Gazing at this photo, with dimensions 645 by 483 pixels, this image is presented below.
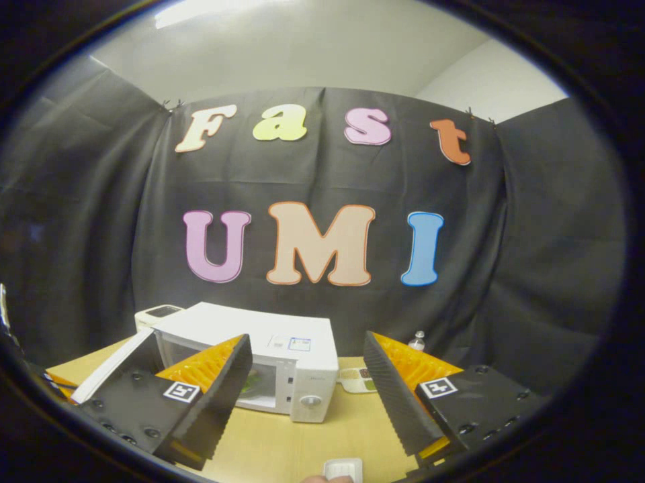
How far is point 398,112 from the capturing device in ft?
2.494

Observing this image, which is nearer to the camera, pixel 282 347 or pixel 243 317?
pixel 282 347

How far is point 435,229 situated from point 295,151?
61.6 cm

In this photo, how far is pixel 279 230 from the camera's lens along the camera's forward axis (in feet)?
2.359

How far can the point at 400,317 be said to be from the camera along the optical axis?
714mm

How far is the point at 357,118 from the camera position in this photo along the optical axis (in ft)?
2.517

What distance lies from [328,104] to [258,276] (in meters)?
0.873

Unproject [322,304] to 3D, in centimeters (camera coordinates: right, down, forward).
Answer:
(0.3, 24.2, 70.5)

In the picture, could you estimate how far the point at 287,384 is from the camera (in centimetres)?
32.2

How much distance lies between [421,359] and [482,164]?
1024 millimetres

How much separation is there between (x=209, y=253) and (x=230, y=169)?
1.244 feet

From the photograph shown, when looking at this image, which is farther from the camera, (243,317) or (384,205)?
(384,205)

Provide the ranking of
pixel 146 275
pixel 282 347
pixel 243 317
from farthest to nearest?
pixel 146 275 > pixel 243 317 > pixel 282 347

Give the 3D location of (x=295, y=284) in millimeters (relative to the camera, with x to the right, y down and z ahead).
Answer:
(-90, 163, 707)

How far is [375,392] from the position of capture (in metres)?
0.467

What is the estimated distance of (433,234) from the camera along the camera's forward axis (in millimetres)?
722

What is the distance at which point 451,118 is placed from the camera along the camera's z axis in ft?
2.420

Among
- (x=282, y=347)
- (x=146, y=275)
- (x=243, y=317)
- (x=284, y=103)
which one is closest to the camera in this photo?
(x=282, y=347)

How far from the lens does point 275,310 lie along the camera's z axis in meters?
0.703

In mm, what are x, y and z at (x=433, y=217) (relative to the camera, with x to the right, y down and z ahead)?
(414, -101, 724)

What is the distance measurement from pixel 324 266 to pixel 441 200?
0.524 metres

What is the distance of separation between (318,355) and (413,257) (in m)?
0.529
